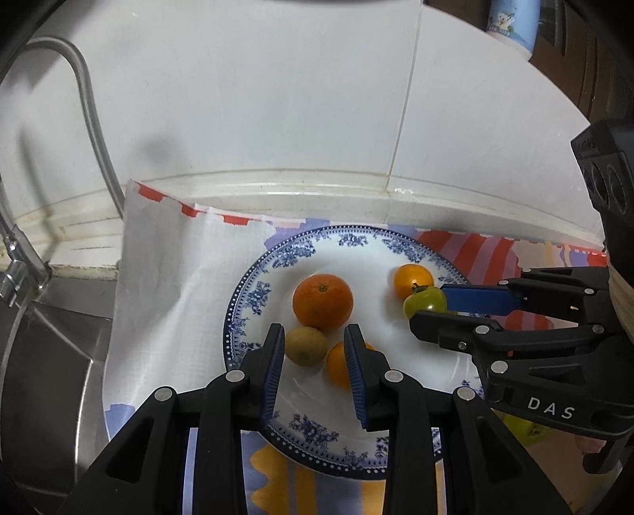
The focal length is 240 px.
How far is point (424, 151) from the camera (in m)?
0.20
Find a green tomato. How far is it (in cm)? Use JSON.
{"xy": [425, 302], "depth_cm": 13.9}
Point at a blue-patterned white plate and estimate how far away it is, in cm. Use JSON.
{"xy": [253, 300], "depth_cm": 17.9}
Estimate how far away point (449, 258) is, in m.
0.24
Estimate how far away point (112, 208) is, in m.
0.22
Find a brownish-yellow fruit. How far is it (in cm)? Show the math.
Pixel: (306, 346)
Edge pixels: (306, 326), (306, 367)
Apparent span = 367 - 326 = 41 px
Physical span ≈ 2.6 cm
Depth = focal length · physical span / apparent span = 240 · 2.6 / 41 = 15.2 cm
